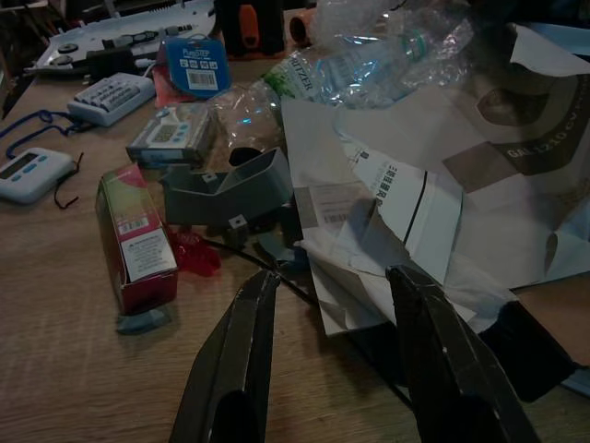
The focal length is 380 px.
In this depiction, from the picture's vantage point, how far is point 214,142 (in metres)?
0.360

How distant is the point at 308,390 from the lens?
19.9 centimetres

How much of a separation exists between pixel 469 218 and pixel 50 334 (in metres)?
0.265

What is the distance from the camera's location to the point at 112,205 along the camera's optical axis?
275 mm

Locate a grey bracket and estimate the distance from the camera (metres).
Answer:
(230, 188), 0.252 metres

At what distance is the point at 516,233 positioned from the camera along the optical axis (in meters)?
0.207

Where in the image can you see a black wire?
(286, 281)

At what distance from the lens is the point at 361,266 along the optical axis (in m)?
0.207

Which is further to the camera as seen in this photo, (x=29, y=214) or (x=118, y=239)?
(x=29, y=214)

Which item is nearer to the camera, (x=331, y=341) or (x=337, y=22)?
(x=331, y=341)

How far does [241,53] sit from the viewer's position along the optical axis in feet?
1.621

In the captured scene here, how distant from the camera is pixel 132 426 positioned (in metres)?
0.192

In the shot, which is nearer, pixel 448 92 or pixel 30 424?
pixel 30 424

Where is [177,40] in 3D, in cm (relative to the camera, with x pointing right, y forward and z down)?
(-13.6, 42.3, -20.3)

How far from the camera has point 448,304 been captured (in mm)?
85

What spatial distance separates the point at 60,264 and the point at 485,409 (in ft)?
0.962

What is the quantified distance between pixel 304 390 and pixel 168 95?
0.363 meters

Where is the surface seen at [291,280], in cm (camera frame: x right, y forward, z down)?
(-0.5, 24.8, 3.9)

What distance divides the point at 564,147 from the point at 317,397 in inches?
8.25
